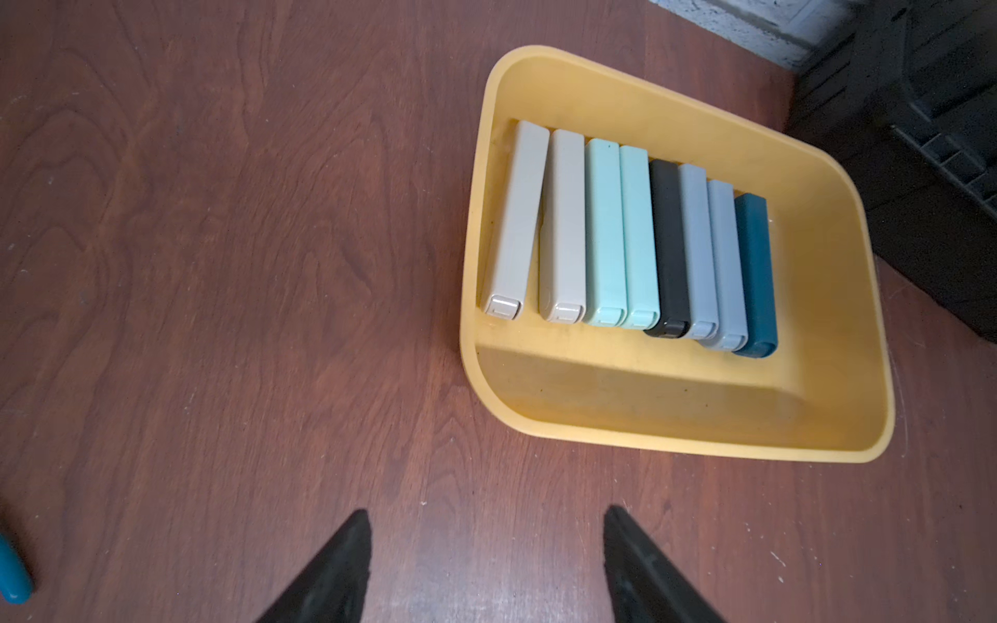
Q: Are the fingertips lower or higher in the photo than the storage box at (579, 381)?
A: lower
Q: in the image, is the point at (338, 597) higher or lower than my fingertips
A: lower
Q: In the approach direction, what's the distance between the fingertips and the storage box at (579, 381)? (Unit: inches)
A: 6.5 in
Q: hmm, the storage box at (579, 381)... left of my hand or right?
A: right
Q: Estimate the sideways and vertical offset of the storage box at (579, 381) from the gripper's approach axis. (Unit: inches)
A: 2.7 in to the right, 3.3 in down
